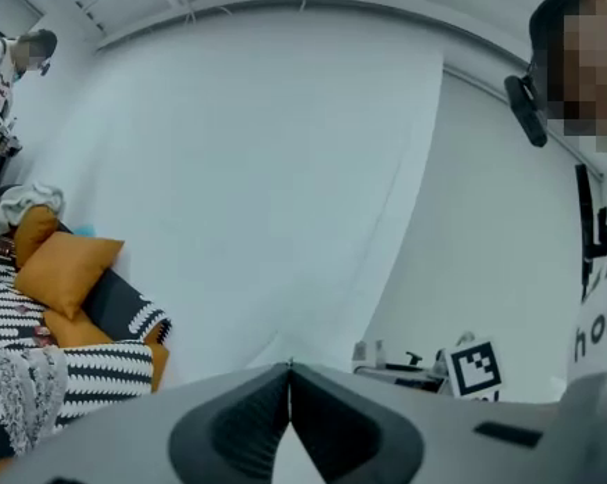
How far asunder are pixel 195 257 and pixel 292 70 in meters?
1.002

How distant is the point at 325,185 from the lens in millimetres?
726

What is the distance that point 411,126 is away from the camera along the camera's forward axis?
2.463ft

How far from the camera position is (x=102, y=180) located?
91.7 cm

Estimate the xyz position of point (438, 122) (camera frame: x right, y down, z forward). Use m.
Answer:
(0.706, -0.637, 0.941)

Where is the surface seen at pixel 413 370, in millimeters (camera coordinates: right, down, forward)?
(180, 204, 282)

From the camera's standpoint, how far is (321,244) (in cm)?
67.8

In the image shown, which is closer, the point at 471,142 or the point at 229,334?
the point at 229,334

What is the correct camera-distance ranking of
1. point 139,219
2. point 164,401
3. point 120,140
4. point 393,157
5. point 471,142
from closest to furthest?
point 164,401, point 393,157, point 139,219, point 471,142, point 120,140

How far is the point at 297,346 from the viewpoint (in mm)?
584

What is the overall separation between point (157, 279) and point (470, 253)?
1307 millimetres

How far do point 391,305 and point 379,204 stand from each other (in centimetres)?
39.5

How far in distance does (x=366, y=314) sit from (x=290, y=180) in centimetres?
52.0

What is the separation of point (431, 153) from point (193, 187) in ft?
3.563

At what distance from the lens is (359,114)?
78.8 cm

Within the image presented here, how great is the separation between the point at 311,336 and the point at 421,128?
0.889 meters

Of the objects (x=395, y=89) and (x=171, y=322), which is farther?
(x=395, y=89)

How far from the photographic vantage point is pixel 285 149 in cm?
78.3

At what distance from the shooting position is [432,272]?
0.783 meters

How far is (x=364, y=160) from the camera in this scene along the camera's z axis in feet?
2.408

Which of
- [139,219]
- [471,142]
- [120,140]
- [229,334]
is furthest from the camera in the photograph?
[120,140]

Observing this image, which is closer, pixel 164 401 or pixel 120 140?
pixel 164 401

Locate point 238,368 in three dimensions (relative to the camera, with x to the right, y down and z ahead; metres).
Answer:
(-0.217, 0.423, 0.609)
